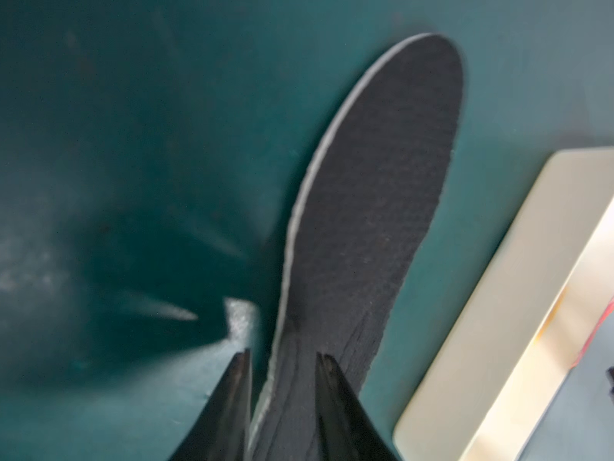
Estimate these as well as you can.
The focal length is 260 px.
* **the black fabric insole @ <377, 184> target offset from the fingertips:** Right 4 cm, up 5 cm and forward 4 cm.
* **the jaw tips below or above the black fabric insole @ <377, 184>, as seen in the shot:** Below.
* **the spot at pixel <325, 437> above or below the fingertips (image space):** Below.
